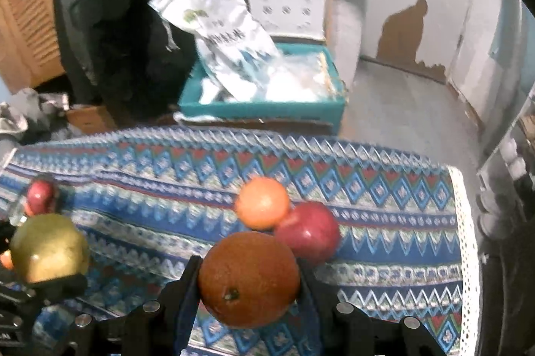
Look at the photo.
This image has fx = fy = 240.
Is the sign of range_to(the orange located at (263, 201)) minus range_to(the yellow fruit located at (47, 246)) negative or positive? positive
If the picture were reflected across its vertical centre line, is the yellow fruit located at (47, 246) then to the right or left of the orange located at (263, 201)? right
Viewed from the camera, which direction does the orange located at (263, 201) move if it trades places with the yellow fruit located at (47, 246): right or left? left
